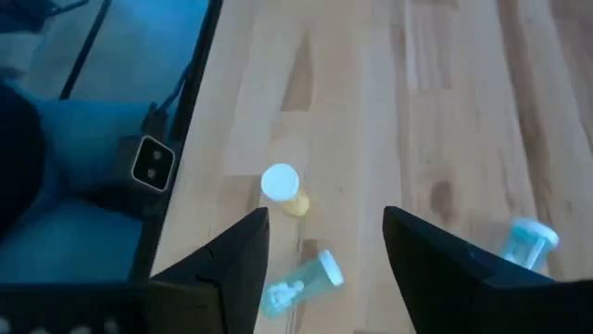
[request] find the forward offset of the yellow bottle located at x=283, y=188 from the fingertips along the gripper's axis
(a) 9.3 cm
(b) 3.0 cm
(c) 5.3 cm
[reply] (a) 9.3 cm
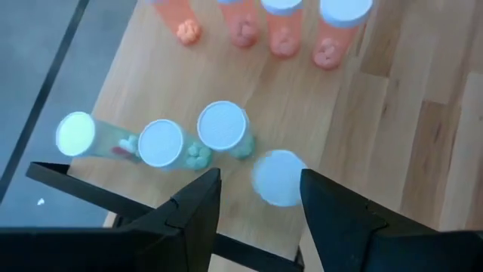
[request] find the forward offset of the white-capped green bottle from the fingertips along the gripper's axis
[reply] 0.9 cm
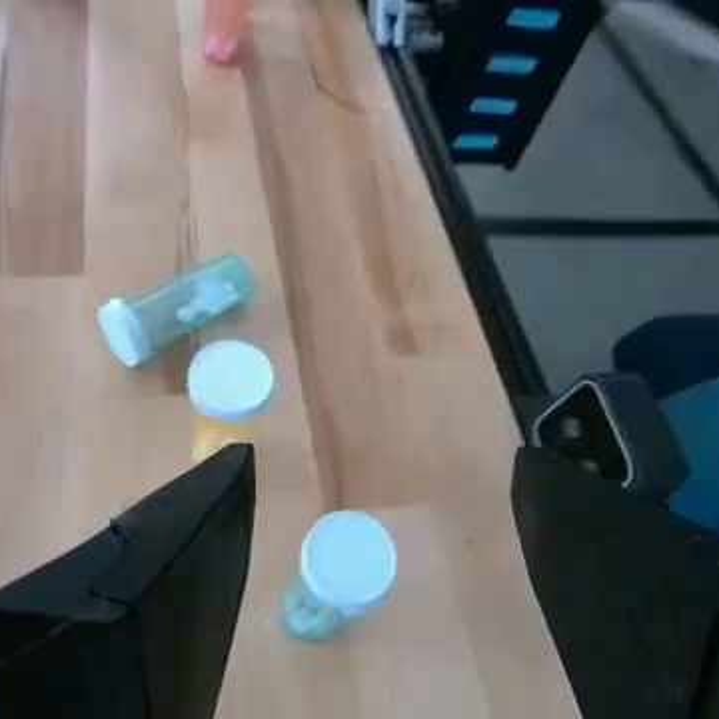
[request] find the forward offset of the upright teal bottle located at x=338, y=574 from the fingertips along the gripper's axis
(a) 0.9 cm
(b) 2.8 cm
(c) 1.6 cm
(d) 4.8 cm
[reply] (d) 4.8 cm
